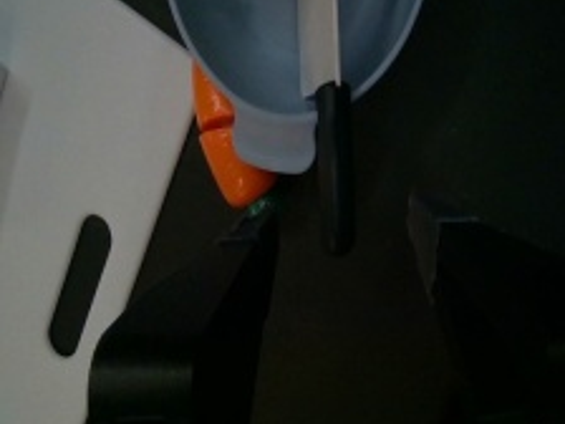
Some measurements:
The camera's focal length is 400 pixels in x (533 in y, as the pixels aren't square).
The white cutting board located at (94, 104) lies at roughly 23.9 centimetres from the camera.
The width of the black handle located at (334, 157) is 1.3 centimetres.
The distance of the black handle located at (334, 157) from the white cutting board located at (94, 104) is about 16.6 centimetres.
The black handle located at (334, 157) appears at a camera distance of 16.0 centimetres.
